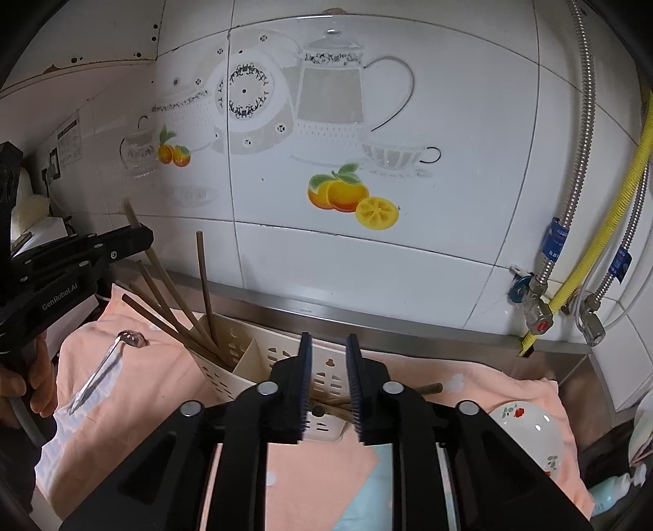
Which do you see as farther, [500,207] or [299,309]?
[299,309]

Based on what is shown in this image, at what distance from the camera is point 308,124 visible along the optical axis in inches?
8.56

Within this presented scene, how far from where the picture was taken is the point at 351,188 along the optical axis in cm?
24.8

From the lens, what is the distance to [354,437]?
11.69 inches

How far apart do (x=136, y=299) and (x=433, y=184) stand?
1.841 ft

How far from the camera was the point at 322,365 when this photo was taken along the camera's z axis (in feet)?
0.886

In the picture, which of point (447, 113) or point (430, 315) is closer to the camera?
point (447, 113)

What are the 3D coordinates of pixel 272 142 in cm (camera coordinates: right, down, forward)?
(-5.6, -14.3, 23.5)

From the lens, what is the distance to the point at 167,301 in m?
0.398

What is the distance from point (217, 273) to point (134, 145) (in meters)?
0.255

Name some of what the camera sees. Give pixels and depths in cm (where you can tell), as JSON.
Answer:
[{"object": "metal strainer spoon", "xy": [130, 338], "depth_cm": 35.2}, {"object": "small flowered bowl", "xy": [527, 433]}, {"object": "dropped chopstick", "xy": [429, 388]}, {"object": "pink cloth", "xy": [163, 392], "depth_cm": 31.4}]

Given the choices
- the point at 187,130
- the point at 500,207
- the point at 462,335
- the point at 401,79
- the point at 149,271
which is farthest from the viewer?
the point at 149,271

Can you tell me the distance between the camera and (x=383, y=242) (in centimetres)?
27.5

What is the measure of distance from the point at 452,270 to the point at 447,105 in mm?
185

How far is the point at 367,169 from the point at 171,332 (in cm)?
25.8

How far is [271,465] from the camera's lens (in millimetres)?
255

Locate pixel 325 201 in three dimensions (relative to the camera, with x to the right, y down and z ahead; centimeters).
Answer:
(-0.1, -8.2, 26.4)

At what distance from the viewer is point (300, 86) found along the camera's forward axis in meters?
0.194
